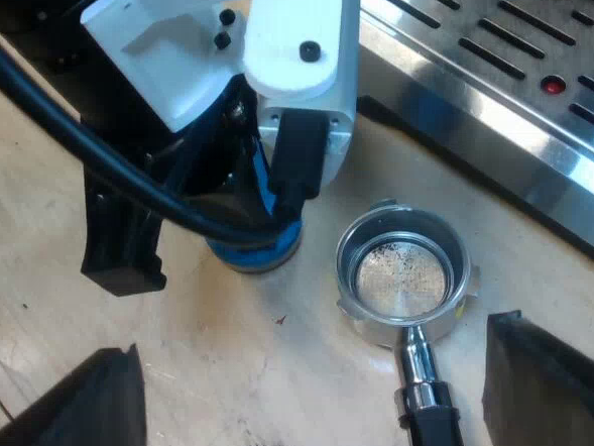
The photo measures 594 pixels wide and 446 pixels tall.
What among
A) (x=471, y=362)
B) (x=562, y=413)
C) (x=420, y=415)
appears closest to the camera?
(x=562, y=413)

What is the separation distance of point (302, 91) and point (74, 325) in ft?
0.658

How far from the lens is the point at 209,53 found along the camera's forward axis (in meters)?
0.221

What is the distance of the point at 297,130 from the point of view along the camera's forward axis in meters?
0.178

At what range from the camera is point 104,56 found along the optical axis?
189mm

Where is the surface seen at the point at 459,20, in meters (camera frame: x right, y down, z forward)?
(0.079, -0.098, 0.303)

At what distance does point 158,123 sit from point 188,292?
0.122m

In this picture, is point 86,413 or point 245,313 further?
point 245,313

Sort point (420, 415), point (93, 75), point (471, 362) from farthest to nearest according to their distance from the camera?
point (471, 362), point (420, 415), point (93, 75)

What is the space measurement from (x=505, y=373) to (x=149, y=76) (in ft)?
0.481

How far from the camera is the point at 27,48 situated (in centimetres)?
18.5

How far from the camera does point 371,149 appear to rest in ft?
1.122

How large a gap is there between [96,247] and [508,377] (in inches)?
5.72

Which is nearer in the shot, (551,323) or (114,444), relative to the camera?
(114,444)

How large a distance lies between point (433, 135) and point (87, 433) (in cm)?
25.2

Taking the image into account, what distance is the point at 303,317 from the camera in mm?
303

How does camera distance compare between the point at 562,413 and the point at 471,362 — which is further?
the point at 471,362

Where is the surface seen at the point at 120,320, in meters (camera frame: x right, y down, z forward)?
(-0.089, 0.049, 0.311)

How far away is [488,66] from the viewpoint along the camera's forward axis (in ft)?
0.951

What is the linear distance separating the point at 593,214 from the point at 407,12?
0.131m

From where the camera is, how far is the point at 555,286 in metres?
0.297

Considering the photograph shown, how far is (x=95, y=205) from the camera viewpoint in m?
0.213

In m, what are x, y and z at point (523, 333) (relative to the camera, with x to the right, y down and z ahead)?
(0.036, 0.018, 0.098)
